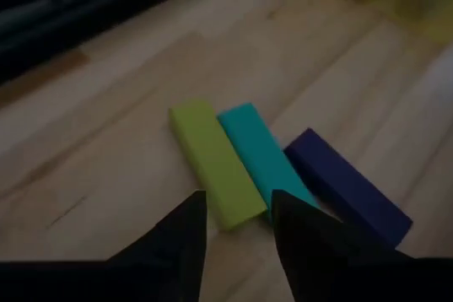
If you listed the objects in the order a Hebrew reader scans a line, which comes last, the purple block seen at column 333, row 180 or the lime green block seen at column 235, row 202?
the lime green block

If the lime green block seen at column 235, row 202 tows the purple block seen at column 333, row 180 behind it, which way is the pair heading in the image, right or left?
left

